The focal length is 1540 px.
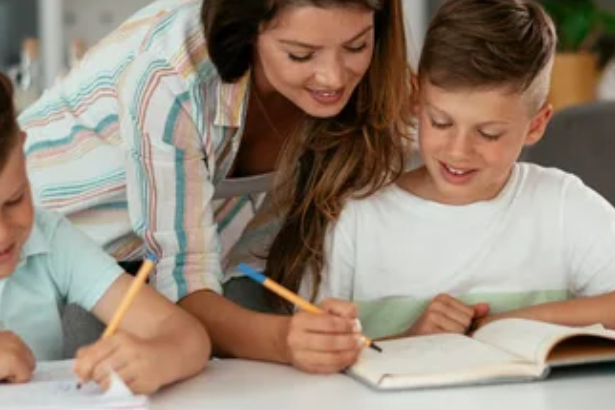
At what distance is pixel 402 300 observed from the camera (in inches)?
73.2

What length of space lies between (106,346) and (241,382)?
6.0 inches

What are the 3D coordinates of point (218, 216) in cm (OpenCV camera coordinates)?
(-12, 2, 205)

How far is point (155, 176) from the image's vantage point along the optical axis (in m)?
1.75

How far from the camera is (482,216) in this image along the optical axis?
1.90 meters

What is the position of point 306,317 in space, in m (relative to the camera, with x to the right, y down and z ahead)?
(0.00, 0.11, 1.46)

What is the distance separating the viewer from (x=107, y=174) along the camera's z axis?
1.96 metres

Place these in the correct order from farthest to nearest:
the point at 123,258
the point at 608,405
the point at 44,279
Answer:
1. the point at 123,258
2. the point at 44,279
3. the point at 608,405

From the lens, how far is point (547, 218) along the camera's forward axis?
6.20ft

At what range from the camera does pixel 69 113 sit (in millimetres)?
2014

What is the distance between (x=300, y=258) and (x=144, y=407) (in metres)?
0.62

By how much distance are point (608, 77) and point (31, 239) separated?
107 inches

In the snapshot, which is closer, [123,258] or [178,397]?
[178,397]

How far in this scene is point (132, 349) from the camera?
4.38ft

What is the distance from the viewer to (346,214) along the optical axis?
1900 mm

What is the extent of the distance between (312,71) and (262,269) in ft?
1.21

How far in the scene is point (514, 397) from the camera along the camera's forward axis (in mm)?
1310

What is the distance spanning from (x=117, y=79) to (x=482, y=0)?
18.1 inches

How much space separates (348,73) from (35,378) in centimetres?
53

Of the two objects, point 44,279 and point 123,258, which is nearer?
point 44,279

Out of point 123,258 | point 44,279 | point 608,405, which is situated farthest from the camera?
point 123,258

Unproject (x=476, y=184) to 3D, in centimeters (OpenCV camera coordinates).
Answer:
(21, -3, 189)
